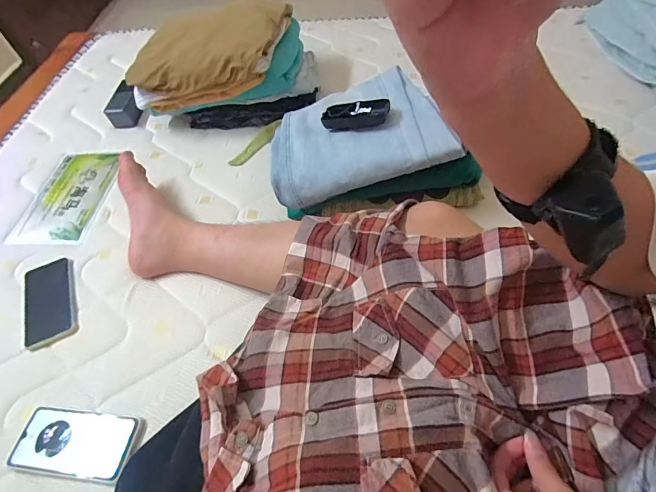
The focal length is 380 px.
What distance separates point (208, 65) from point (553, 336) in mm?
748

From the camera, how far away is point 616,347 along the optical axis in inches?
12.72

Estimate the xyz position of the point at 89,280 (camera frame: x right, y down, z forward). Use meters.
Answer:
(-0.402, 0.058, 0.674)

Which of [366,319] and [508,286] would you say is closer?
[508,286]

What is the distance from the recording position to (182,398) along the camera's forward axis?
52.9 cm

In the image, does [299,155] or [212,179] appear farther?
[212,179]

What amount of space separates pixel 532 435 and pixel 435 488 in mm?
119

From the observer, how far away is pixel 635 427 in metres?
0.333

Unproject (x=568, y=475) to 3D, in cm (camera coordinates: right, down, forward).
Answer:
(22.6, 21.6, 34.9)

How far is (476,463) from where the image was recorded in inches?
12.79

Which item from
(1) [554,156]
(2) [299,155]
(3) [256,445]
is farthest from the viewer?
(2) [299,155]

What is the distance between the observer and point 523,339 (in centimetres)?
37.9

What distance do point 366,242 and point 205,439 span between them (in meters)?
0.287

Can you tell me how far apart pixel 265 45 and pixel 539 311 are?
2.261ft

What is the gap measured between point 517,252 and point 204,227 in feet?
1.554

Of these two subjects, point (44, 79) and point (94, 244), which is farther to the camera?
point (44, 79)

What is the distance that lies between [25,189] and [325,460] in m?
0.886

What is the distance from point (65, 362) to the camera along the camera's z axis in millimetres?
583

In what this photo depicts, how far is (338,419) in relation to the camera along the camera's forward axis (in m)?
0.345

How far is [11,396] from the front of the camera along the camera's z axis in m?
0.565

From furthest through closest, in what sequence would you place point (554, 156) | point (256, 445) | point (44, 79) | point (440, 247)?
point (44, 79) → point (440, 247) → point (256, 445) → point (554, 156)

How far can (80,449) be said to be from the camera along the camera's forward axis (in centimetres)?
50.0

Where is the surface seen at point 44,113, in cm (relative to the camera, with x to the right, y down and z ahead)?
(-70.9, -33.2, 100.8)
